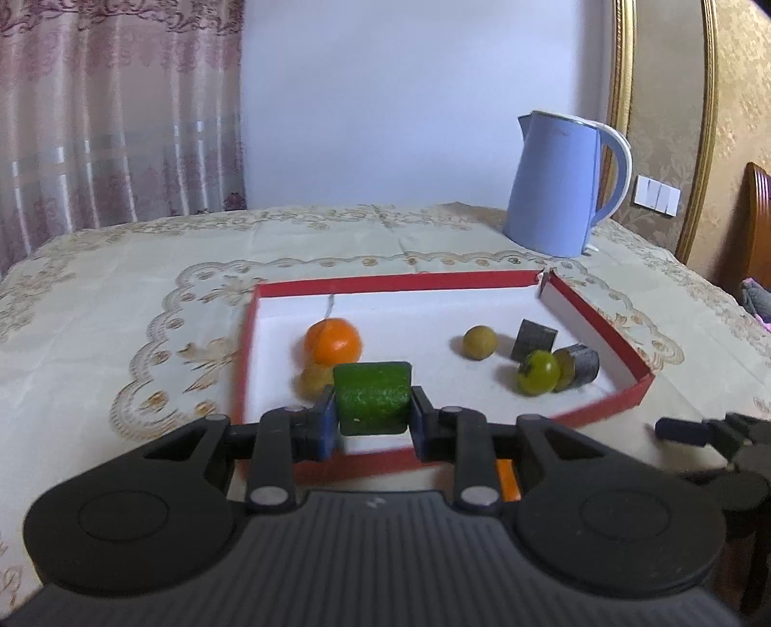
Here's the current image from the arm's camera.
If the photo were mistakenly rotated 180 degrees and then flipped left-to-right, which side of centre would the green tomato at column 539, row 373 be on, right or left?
right
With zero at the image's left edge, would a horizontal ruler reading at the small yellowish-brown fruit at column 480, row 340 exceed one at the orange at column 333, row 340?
yes
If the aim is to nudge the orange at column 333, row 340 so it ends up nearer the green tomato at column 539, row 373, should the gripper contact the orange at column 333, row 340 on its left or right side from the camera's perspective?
left
